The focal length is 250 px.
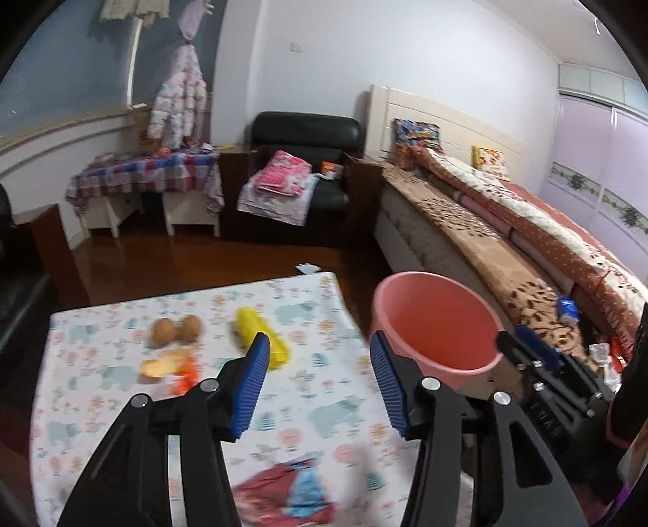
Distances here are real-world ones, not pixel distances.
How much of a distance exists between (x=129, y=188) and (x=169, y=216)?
0.353 m

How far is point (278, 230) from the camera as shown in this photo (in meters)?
1.406

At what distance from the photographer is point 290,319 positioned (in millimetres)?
353

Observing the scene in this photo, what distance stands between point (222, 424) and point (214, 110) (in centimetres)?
208.0

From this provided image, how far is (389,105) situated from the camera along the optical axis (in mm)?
1512

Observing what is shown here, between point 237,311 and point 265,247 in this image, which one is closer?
point 237,311

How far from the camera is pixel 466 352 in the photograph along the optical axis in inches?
15.17

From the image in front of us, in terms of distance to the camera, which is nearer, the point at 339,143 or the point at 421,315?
the point at 421,315

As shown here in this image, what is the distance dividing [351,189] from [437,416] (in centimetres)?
134.5

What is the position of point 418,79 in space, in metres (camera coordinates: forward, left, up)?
(1.452, -0.788, 1.586)

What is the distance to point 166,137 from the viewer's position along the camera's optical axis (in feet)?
3.999

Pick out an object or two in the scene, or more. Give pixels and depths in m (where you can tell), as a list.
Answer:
- red-and-blue packet (292, 493)
- desk (101, 397)
- yellow wrapper (251, 325): 0.302 m

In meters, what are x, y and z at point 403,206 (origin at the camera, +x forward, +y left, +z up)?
(1.081, -0.379, 0.318)

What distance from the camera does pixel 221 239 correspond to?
1.468m

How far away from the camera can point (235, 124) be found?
61.76 inches

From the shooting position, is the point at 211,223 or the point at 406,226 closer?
the point at 406,226

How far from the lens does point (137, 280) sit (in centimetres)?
107.3

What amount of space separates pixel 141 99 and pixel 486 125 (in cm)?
312.7
